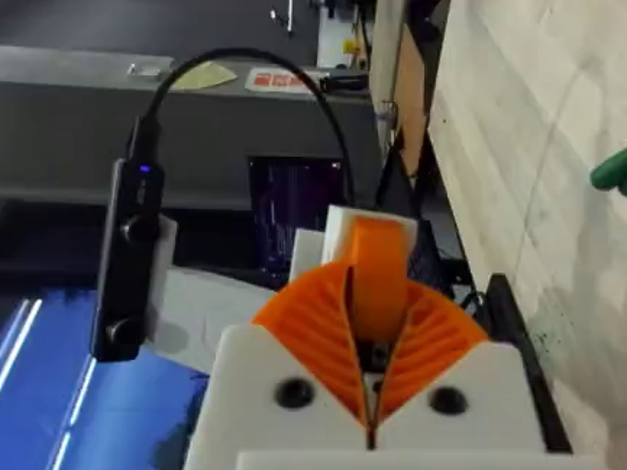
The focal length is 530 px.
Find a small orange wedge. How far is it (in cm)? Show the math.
Position in the image: (378, 269)
Opposite edges: (369, 341), (376, 218)
Size in the image = √((376 - 369)² + (341 - 218)²) = 123 px
True size ≈ 4.6 cm
Distance from the camera = focal length × true size / size in the image = 530 × 4.6 / 123 = 19.8 cm
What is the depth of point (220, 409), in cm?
13.6
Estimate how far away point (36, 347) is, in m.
2.866
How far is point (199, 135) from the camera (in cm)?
302.1
